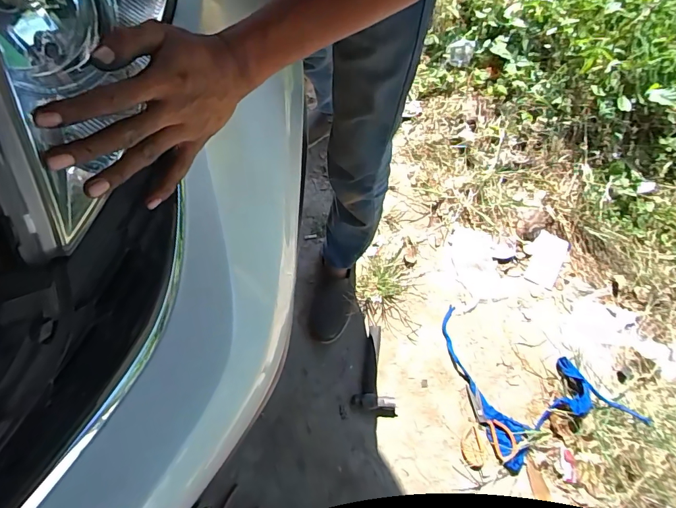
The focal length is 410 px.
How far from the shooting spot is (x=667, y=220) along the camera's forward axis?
1.211 metres

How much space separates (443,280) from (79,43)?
3.250 ft

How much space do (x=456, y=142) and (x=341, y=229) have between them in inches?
24.17

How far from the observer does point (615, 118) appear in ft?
4.251

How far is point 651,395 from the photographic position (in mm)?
1041

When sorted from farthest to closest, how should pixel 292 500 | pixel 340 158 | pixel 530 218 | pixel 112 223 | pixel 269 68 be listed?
pixel 530 218 > pixel 292 500 > pixel 340 158 > pixel 269 68 > pixel 112 223

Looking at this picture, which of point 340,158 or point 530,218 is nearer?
point 340,158

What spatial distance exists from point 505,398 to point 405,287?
0.374m

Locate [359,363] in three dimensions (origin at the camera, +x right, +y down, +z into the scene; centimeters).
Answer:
(5.5, 28.0, 105.5)

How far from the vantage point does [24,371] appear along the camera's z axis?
0.315m

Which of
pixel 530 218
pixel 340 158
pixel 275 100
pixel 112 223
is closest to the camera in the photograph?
pixel 112 223

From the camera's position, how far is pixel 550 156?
4.250 ft

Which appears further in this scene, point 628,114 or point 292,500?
point 628,114

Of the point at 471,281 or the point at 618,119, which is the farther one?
the point at 618,119

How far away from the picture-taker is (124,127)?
12.31 inches

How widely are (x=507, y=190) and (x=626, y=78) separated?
49.0 centimetres

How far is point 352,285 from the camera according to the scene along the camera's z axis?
1.110 meters

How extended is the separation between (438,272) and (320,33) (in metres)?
0.912

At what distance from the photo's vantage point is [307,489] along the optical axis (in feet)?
3.119

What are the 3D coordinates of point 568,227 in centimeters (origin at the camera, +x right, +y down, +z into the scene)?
(69.2, -8.0, 123.5)

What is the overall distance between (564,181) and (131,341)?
1.302 meters

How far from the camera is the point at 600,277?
3.895 feet

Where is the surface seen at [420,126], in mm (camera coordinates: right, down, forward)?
(263, -409, 1317)
